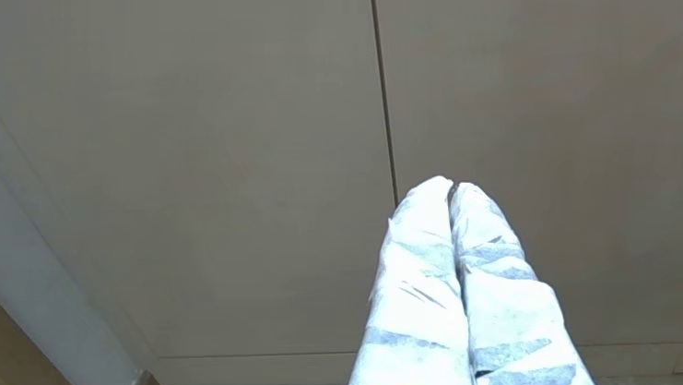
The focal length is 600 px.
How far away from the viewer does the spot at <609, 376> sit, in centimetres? 101.3 cm
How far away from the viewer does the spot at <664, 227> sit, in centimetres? 77.2 cm
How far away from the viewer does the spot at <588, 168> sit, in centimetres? 71.7 cm
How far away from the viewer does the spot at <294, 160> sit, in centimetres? 74.8 cm
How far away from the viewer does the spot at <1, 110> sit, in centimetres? 72.3 cm
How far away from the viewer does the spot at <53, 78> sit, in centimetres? 69.1 cm
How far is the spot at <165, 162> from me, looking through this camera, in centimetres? 76.2 cm
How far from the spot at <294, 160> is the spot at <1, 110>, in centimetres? 33.3 cm
